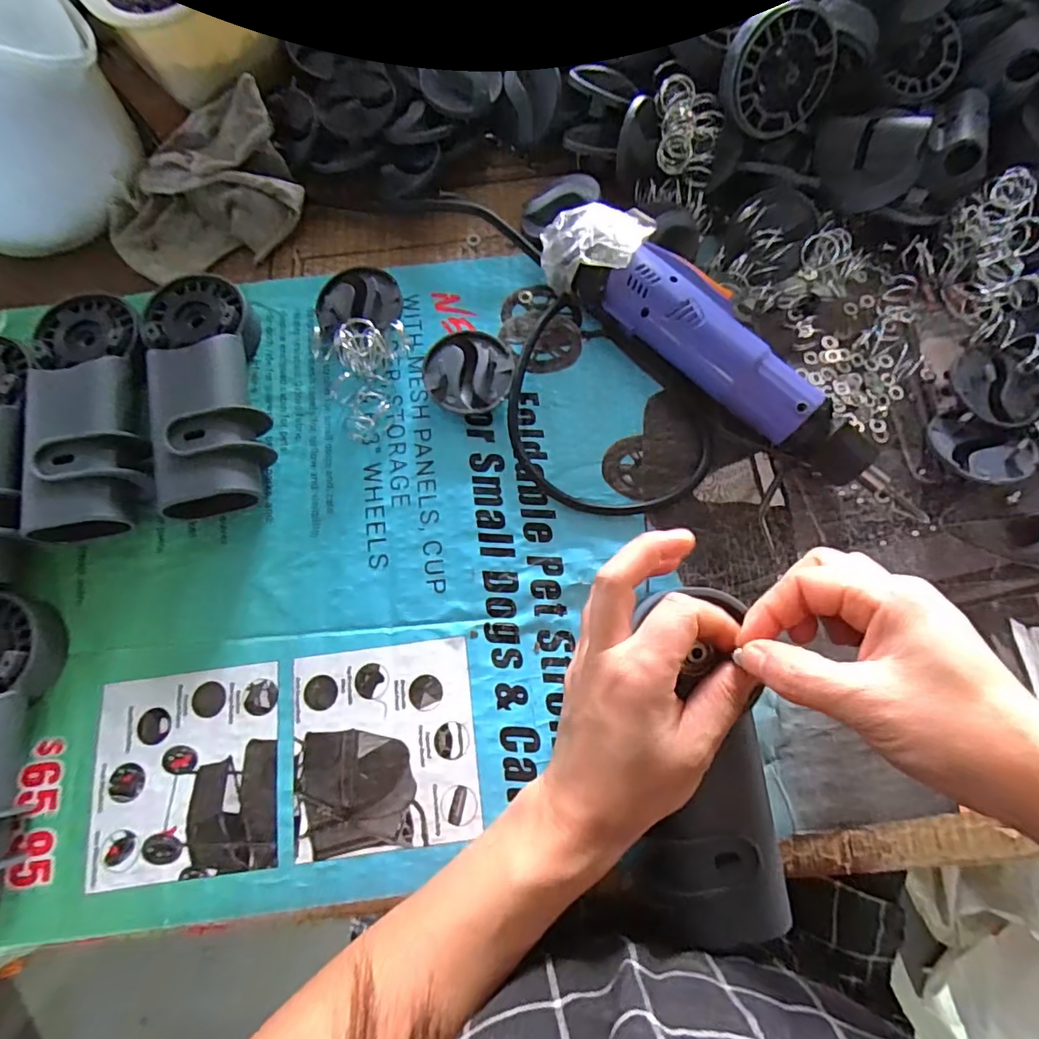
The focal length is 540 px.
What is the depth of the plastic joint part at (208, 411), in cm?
33.0
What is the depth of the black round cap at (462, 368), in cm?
34.7
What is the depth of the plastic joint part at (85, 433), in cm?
32.3
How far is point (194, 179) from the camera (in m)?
0.360
